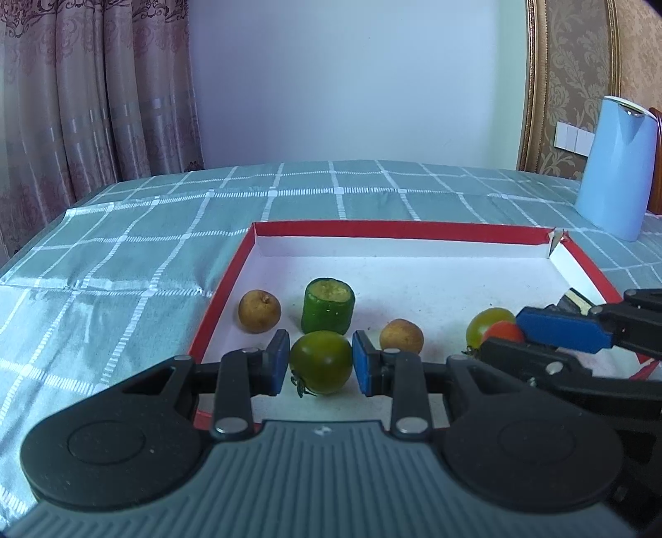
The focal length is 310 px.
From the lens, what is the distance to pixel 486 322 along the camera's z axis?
0.535 ft

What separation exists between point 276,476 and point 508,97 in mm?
1136

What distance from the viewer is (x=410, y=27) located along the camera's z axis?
75.9 cm

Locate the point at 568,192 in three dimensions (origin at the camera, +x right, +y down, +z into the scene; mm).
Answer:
(519, -148, 487)

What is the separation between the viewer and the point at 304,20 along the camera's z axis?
2.665 ft

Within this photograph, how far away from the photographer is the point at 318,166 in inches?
20.56

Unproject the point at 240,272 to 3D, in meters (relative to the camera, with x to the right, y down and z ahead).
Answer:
(-0.062, 0.008, 0.228)

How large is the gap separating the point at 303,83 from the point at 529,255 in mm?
952

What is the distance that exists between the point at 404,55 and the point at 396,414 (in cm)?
106.7

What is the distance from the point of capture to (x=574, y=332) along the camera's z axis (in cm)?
10.5

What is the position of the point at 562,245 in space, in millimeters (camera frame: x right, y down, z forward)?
(249, -18, 249)

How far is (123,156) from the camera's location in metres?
0.76

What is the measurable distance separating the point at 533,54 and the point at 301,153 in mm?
894

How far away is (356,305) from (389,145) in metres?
0.92

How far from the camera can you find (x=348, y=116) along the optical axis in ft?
3.20

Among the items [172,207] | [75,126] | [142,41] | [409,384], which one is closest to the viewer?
[409,384]

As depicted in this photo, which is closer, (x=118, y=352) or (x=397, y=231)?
(x=118, y=352)

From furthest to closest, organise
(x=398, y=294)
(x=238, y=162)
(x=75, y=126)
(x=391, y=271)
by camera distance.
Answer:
(x=238, y=162) > (x=75, y=126) > (x=391, y=271) > (x=398, y=294)

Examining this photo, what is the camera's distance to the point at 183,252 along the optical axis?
0.942 feet

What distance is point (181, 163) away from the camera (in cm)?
112.1

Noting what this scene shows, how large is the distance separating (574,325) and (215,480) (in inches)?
5.90

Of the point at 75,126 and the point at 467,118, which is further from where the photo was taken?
the point at 467,118

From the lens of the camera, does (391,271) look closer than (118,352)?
No
